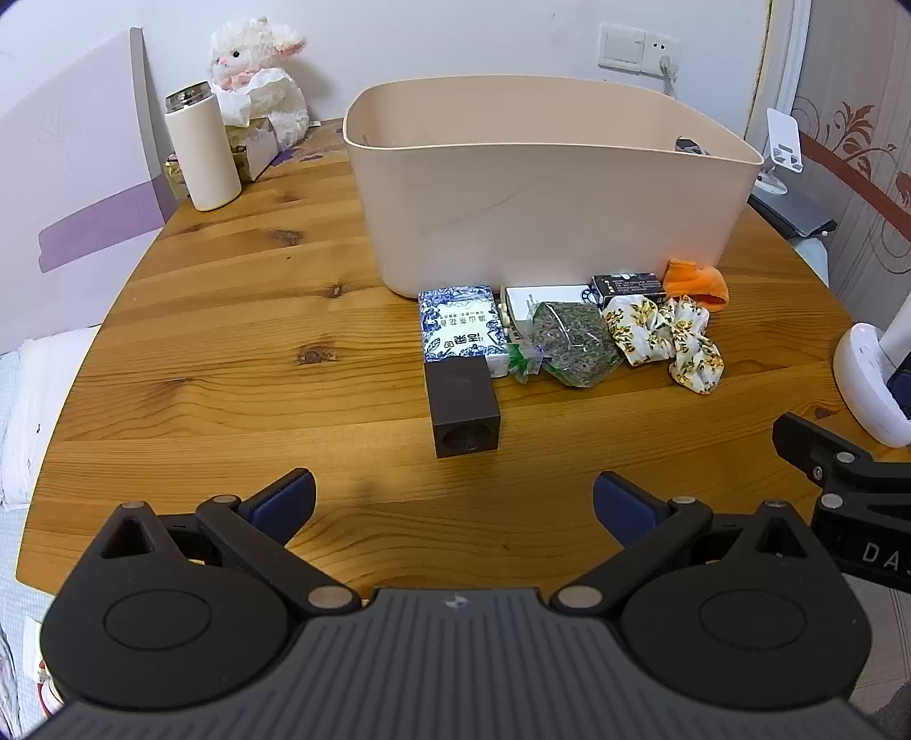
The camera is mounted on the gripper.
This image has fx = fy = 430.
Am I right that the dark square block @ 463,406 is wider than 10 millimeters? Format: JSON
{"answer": true}

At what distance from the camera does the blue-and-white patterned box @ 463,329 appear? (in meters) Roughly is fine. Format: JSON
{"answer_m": 0.25}

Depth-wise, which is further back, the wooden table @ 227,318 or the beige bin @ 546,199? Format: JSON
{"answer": "wooden table"}

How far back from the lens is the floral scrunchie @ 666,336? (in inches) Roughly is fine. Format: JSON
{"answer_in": 9}

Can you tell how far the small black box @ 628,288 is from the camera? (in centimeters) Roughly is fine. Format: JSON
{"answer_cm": 27}

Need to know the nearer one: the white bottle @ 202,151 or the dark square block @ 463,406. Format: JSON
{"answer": "dark square block"}

